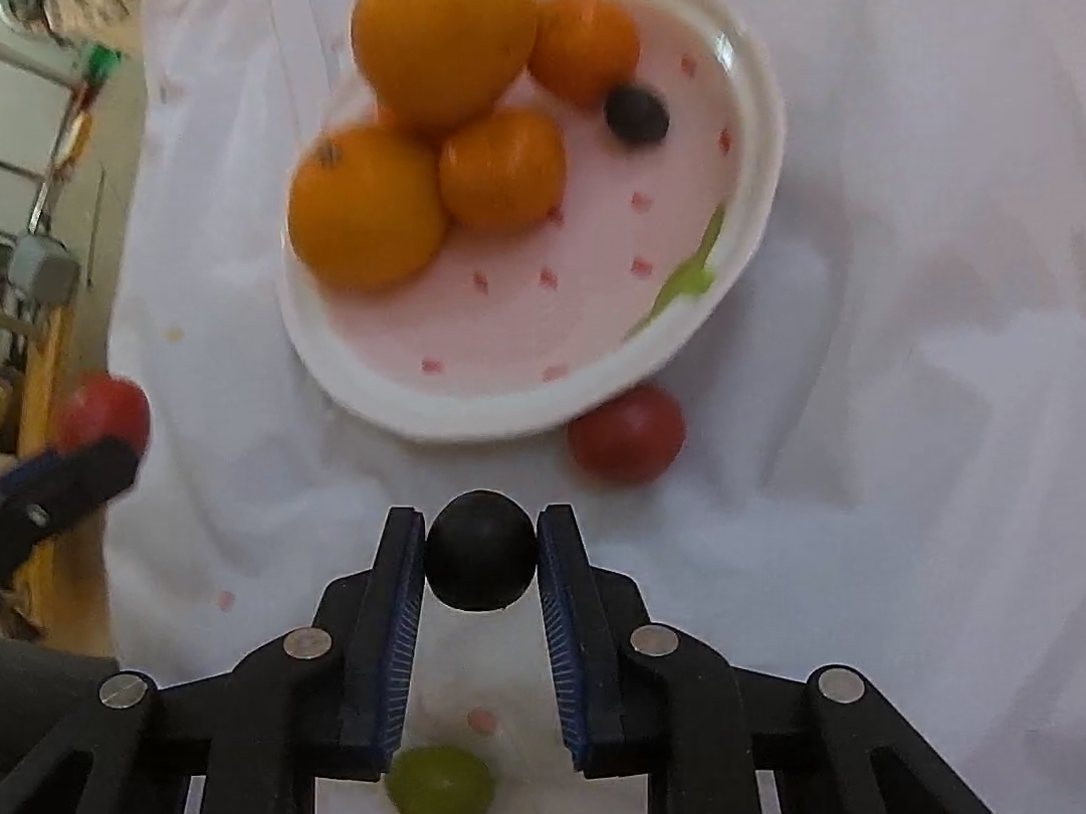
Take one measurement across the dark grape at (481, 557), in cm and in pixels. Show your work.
Physical size ~ 2.5 cm
Endpoints: (481, 490), (481, 612)
Apparent size = 612 - 490 = 122 px
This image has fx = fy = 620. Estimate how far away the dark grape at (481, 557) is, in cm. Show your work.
Depth = focal length * physical size / apparent size = 620 * 2.5 / 122 = 12.7 cm
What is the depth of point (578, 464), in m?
0.174
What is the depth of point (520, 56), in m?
0.186
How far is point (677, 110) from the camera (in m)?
0.195
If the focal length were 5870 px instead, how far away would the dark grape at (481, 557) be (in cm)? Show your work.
Depth = focal length * physical size / apparent size = 5870 * 2.5 / 122 = 120.3 cm
